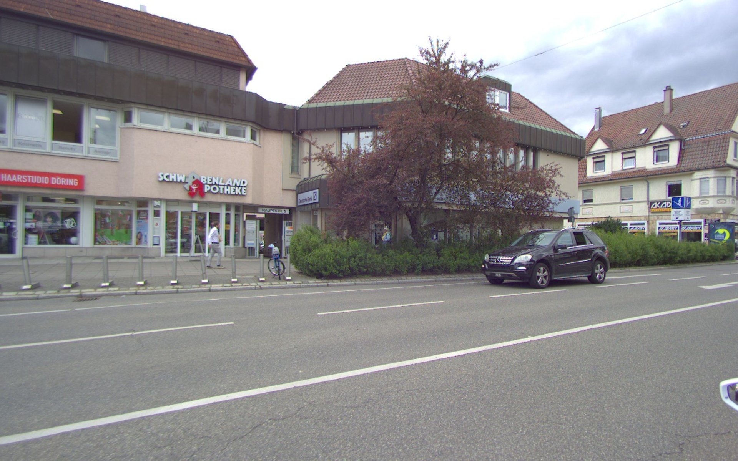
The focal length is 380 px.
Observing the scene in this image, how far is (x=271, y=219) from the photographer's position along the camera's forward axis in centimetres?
2644

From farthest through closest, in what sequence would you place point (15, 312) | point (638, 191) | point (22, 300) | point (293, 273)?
1. point (638, 191)
2. point (293, 273)
3. point (22, 300)
4. point (15, 312)

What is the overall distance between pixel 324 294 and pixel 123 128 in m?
14.0

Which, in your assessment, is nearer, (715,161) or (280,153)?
(280,153)

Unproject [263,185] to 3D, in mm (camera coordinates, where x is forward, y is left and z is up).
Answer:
(20822, 5933, 2520)

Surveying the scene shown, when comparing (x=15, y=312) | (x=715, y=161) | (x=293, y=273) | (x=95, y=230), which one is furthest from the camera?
(x=715, y=161)

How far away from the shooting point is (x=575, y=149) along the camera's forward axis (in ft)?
85.8

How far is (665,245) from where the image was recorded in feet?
68.0

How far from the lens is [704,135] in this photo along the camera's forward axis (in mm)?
32764

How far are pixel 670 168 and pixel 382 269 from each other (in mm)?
33674

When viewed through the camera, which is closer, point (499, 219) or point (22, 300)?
point (22, 300)

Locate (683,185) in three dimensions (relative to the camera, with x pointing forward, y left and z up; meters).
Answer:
(33.41, -27.51, 4.07)

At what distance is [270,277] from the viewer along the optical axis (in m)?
11.6

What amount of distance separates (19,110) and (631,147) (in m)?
45.4

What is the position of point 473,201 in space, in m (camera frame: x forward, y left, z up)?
(17.46, -4.70, 1.42)

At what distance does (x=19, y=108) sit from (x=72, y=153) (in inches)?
96.9

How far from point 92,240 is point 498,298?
716 inches

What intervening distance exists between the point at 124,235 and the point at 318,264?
1230 centimetres

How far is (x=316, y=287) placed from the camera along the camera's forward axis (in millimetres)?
10409

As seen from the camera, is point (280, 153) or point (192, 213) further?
point (280, 153)

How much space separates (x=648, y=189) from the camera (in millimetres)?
35673

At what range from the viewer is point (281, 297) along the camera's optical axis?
857 centimetres

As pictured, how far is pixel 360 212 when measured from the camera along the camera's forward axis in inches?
522
